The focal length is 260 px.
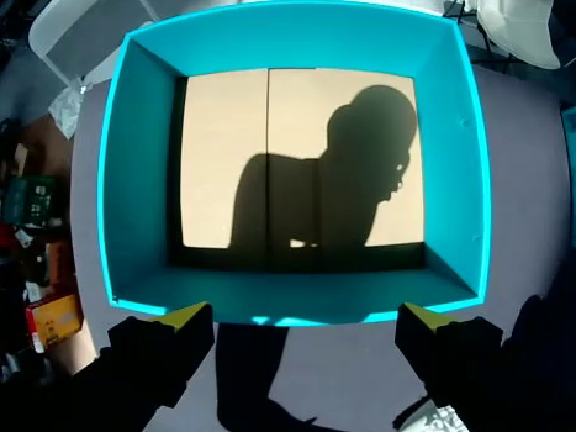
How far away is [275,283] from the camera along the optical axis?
29.4 cm

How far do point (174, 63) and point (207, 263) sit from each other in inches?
11.01

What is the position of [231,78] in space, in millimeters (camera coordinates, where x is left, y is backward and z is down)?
(84, -329, -194)

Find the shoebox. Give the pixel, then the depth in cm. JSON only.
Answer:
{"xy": [299, 17], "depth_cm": 21.4}

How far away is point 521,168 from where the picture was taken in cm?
31.1

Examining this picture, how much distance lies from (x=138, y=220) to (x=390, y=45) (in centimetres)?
36.7

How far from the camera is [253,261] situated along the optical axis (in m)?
0.34

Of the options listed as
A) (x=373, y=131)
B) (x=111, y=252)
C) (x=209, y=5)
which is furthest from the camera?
(x=209, y=5)

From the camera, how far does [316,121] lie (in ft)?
1.07

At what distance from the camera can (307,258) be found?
0.33 m

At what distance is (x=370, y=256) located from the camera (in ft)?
1.08

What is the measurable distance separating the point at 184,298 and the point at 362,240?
22.5 cm

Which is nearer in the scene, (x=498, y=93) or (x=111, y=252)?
(x=111, y=252)

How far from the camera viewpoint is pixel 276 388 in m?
0.35

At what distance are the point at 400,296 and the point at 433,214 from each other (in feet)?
0.43

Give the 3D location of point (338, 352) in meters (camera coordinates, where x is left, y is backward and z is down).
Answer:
(-0.071, -0.341, 0.200)

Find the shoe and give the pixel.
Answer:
(433,428)

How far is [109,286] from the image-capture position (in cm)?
21.2

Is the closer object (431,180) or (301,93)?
(431,180)
